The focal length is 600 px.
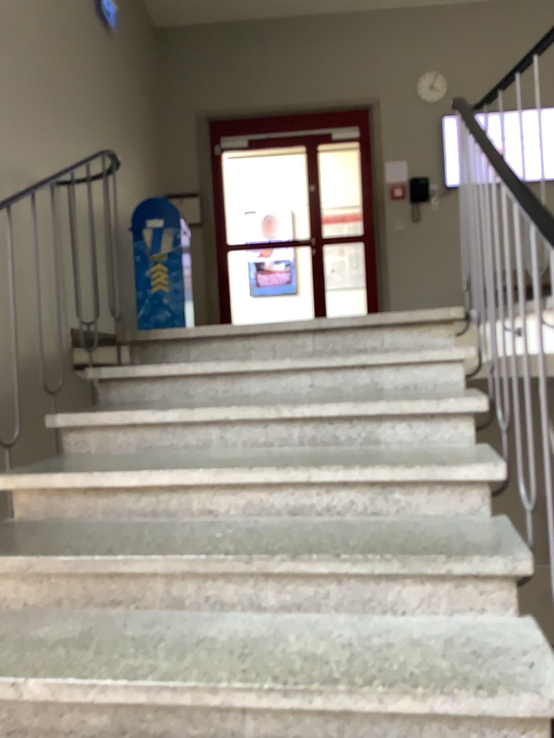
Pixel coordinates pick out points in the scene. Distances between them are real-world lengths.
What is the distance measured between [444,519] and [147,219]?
351 cm

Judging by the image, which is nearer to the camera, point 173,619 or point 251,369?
point 173,619

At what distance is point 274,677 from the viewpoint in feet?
4.26

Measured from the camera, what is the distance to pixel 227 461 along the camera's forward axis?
197cm

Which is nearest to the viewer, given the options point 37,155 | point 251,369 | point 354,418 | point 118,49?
point 354,418

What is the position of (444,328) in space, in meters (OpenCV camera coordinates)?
(0.73, -0.14, 2.62)

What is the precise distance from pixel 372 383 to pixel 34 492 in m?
1.27

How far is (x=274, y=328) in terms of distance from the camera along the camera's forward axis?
8.77 ft

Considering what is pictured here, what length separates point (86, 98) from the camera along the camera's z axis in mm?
3922

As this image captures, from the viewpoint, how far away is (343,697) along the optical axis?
1271mm

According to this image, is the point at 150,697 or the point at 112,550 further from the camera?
the point at 112,550

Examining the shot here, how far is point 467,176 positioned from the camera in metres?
2.40

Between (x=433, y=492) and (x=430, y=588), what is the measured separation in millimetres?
325

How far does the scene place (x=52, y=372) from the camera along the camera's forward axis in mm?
3078

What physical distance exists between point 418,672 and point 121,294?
2.37 meters

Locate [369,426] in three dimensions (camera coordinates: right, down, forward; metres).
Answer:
(0.32, 0.23, 2.09)

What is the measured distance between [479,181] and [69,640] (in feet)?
6.69

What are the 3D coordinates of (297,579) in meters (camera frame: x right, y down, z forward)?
(0.06, 0.57, 1.58)

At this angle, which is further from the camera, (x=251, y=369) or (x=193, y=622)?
(x=251, y=369)

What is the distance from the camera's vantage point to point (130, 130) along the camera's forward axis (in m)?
4.88

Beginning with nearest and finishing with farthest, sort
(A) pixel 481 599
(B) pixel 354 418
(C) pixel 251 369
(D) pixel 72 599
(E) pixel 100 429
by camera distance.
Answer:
1. (A) pixel 481 599
2. (D) pixel 72 599
3. (B) pixel 354 418
4. (E) pixel 100 429
5. (C) pixel 251 369

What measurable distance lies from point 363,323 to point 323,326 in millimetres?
181

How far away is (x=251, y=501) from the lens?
6.17ft
